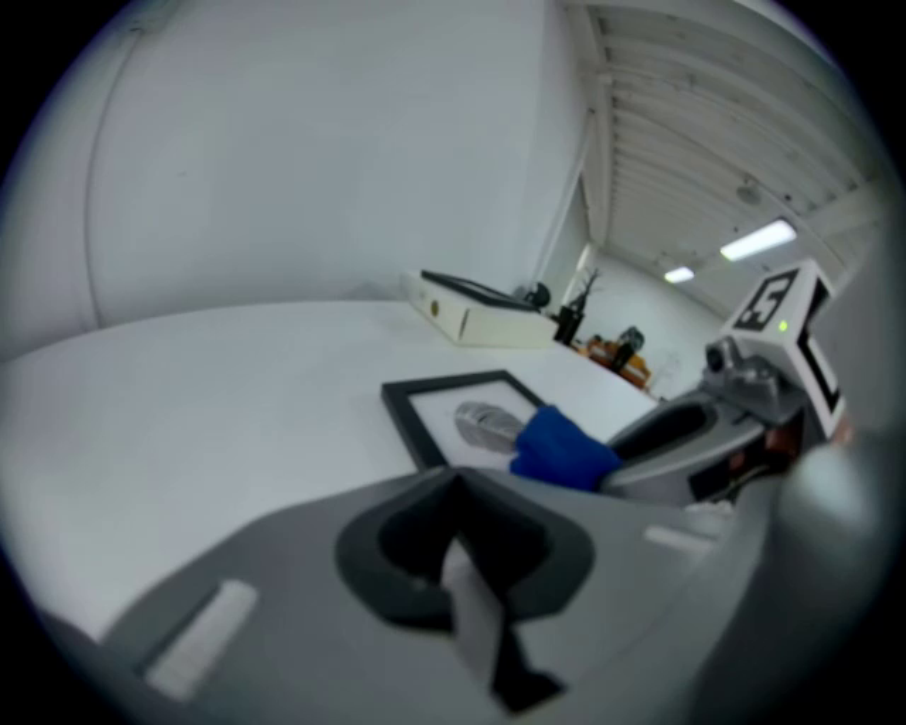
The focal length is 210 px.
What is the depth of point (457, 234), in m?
0.647
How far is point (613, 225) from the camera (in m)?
2.993
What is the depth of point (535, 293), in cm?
136.7
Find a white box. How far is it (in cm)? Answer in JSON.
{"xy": [467, 320], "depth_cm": 29.2}
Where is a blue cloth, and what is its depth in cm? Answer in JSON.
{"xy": [558, 453], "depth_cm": 11.0}
